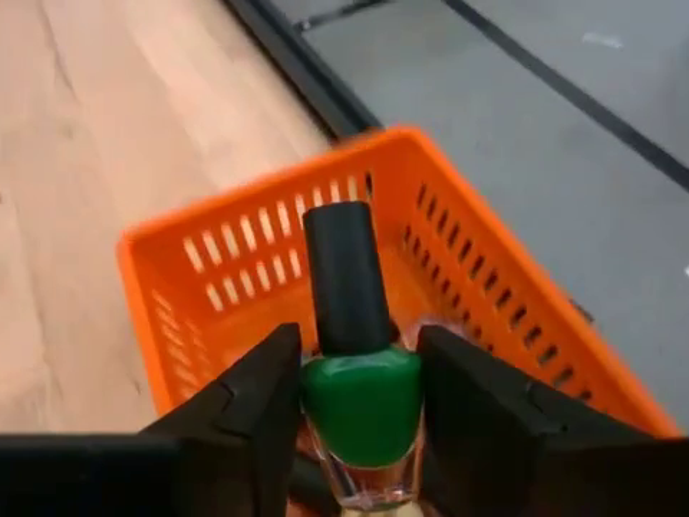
Tell me how far into the scene point (439, 224) sits, measured from the camera. [cm] Number only. Answer: 16.4
Let me know whether point (300, 73) is farther from the camera than 50 cm. Yes or no? Answer: no
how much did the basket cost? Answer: can't tell from the photo.
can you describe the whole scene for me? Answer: a gripper with dark fingers holds a small clear and green bottle with a tall black cap over an orange basket with slotted sides. the basket sits by a light wood surface on the left, with a grey surface crossed by dark lines on the right. a few other things are partly visible inside the basket.
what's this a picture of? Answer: a dark gripper is holding a small bottle with a black cap and something bright green on it, above an orange plastic basket.
Depth order question: does the green nail polish bottle at (362, 395) come after point (521, 365) going away from the camera? Yes or no? Answer: no
Estimate the depth separation of point (302, 266) relative to point (226, 376). [cm] Number only. Answer: 11.3
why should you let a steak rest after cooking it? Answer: resting helps the meat hold onto its juices when you cut it.
